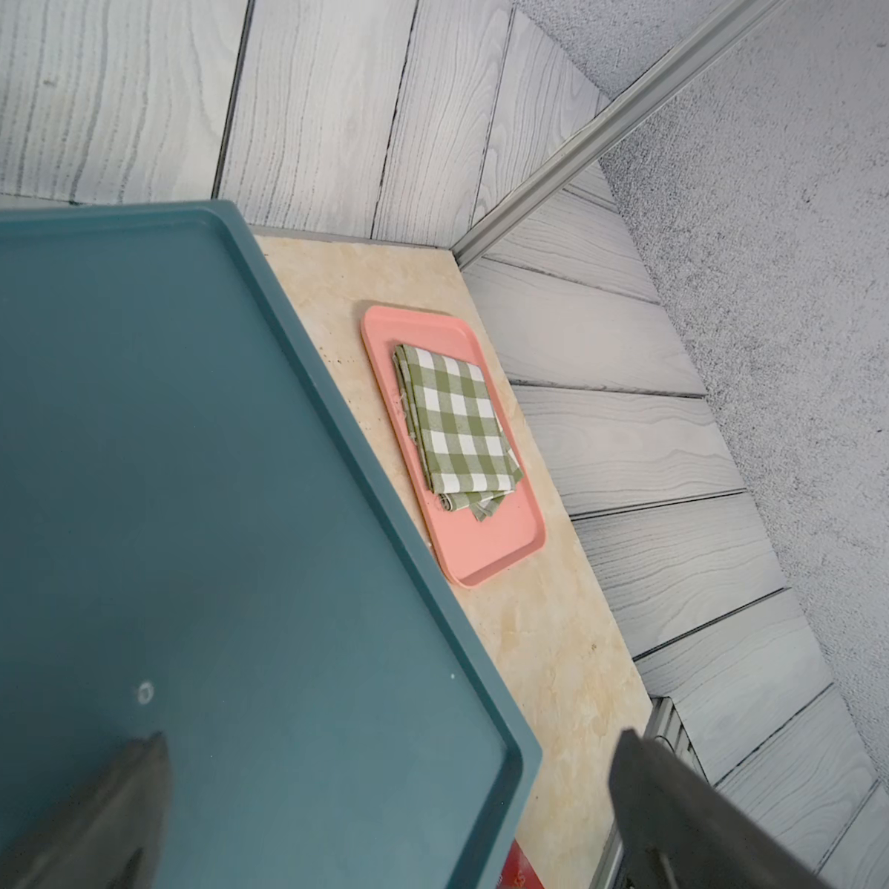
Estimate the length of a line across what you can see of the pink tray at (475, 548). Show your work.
Physical span ≈ 30.4 cm
Edges: (412, 310), (500, 570)
Span in the image = sqrt((500 - 412)^2 + (570 - 310)^2) = 274 px
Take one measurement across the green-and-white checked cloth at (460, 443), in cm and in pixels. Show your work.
Physical span ≈ 19.5 cm
Edges: (423, 350), (489, 515)
Span in the image = sqrt((489 - 423)^2 + (515 - 350)^2) = 178 px
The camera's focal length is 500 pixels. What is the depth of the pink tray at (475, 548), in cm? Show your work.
Distance from the camera = focal length * physical span / span in the image = 500 * 30.4 / 274 = 55.5 cm
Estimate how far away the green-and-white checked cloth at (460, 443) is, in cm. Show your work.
Distance from the camera = focal length * physical span / span in the image = 500 * 19.5 / 178 = 54.8 cm
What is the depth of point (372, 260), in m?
0.595
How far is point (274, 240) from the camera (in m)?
0.490
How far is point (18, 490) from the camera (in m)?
0.101
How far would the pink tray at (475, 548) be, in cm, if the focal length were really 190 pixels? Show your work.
Distance from the camera = focal length * physical span / span in the image = 190 * 30.4 / 274 = 21.1 cm
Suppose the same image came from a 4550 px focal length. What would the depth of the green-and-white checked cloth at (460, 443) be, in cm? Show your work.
Distance from the camera = focal length * physical span / span in the image = 4550 * 19.5 / 178 = 498.5 cm
